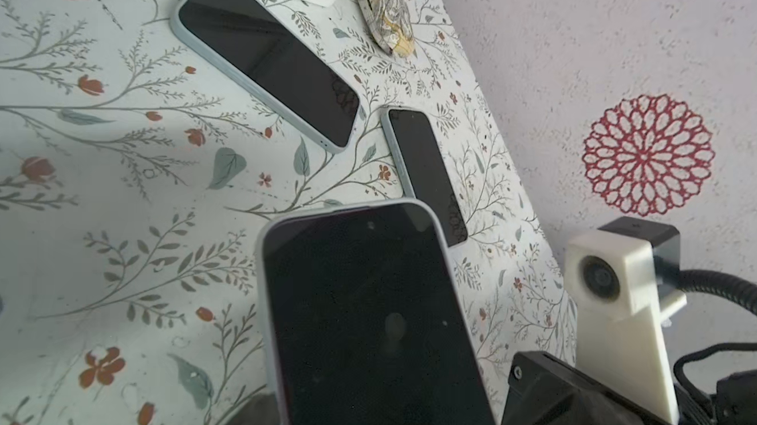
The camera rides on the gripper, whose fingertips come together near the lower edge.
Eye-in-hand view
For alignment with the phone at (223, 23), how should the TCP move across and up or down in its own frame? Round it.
left by 15 cm / up by 7 cm
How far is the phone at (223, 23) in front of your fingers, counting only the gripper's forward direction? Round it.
24 cm
